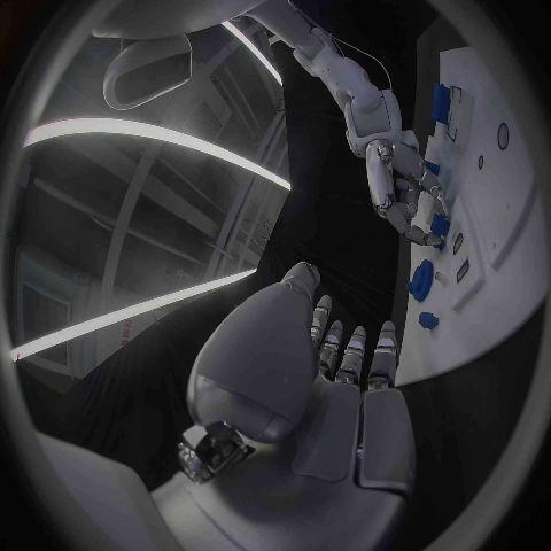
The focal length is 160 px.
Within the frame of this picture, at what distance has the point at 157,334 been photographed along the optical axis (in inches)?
28.97

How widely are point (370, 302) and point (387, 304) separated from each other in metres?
0.124

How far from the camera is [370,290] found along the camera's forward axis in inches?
38.76

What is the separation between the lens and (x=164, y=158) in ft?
4.730

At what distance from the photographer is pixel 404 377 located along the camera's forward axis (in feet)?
0.615

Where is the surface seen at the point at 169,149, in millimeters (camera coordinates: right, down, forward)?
(-1366, -1274, 1448)

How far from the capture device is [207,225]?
2149mm

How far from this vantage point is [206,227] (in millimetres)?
2144

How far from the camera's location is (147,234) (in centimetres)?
154.0

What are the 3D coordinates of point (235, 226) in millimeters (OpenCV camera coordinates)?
(-683, -644, 2440)

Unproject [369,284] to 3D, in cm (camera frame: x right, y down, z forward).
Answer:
(64.1, 4.2, 101.1)

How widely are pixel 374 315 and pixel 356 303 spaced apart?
0.136 metres

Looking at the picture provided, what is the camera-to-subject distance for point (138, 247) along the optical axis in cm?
154.8

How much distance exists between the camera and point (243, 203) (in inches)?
97.20
